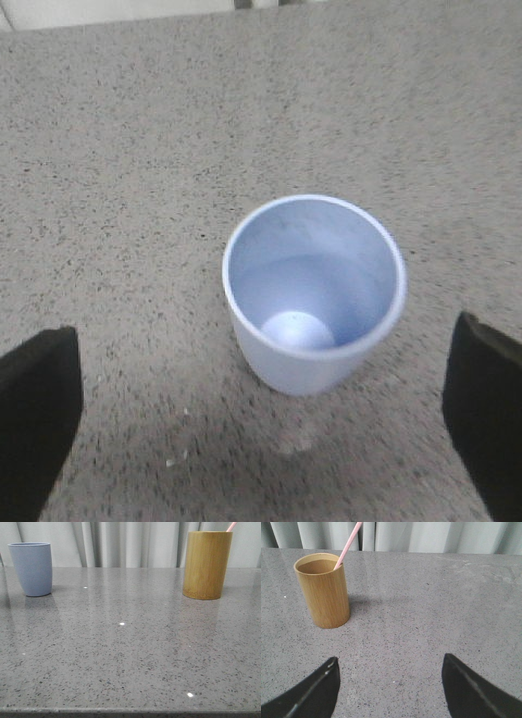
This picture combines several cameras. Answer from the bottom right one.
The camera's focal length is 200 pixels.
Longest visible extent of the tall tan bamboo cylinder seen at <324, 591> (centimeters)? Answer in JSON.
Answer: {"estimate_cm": 14.6}
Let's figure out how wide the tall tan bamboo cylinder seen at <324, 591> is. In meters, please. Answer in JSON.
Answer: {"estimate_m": 0.078}
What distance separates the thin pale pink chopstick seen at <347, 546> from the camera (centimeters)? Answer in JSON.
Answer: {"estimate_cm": 33.3}
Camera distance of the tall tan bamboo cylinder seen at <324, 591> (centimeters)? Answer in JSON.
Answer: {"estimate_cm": 34.8}
